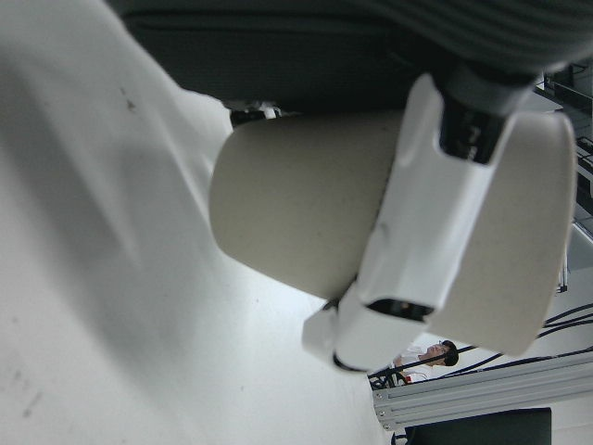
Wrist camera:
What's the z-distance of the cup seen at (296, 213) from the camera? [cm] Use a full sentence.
The distance between the lens and the cup seen at (296, 213) is 10.9 cm.
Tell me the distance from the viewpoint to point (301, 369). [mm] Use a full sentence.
Point (301, 369) lies at roughly 325 mm from the camera.
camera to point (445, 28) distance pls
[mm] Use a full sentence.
Measured from the camera, point (445, 28) is 60 mm away.
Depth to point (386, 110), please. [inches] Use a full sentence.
In camera coordinates, point (386, 110) has a depth of 4.2 in.
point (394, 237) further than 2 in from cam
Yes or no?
Yes.
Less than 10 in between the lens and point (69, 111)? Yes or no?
Yes.
